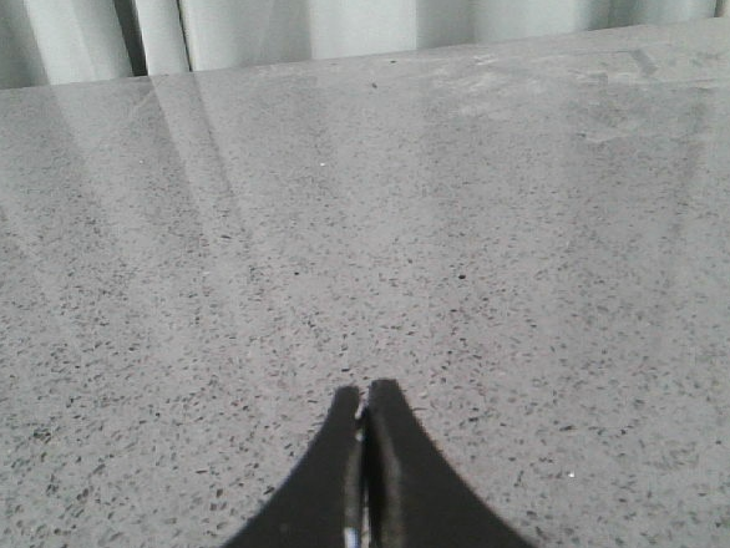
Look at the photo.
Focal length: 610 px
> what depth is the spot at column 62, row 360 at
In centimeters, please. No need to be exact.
The camera is 24 centimeters from the spot at column 62, row 360.
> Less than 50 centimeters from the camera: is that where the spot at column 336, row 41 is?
No
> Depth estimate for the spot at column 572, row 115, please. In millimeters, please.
Around 415 millimeters.
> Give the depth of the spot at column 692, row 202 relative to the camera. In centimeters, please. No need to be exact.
The depth is 30 centimeters.
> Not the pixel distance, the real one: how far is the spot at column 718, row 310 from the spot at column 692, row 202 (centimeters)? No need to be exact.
Estimated: 9 centimeters.
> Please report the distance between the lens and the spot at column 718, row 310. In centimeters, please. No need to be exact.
It's about 23 centimeters away.
